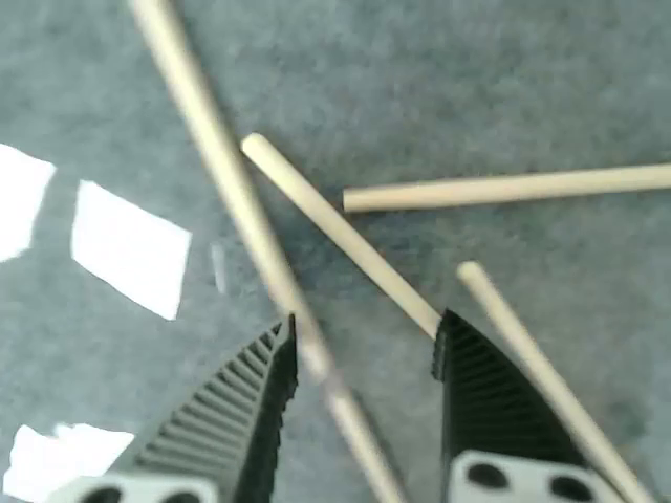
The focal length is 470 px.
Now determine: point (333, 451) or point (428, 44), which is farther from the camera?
point (333, 451)
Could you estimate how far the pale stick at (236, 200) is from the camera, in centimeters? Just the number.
11.2
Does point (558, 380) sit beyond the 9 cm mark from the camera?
Yes
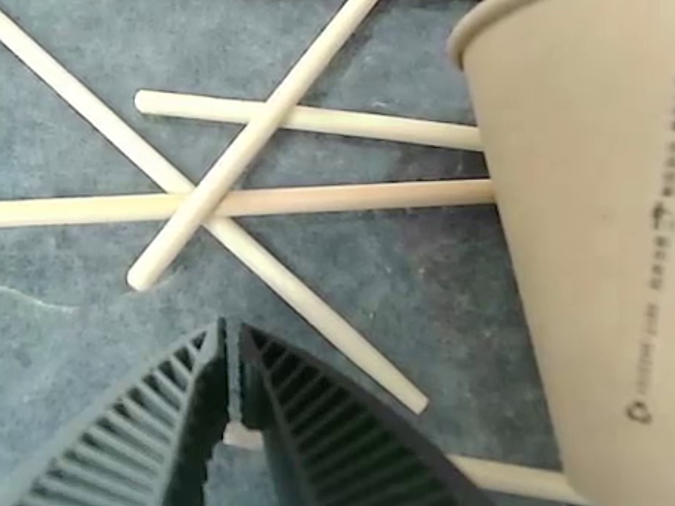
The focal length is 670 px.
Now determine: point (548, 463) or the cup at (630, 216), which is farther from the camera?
point (548, 463)
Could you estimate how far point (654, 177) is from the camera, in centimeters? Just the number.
9.5
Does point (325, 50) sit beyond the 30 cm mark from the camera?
No
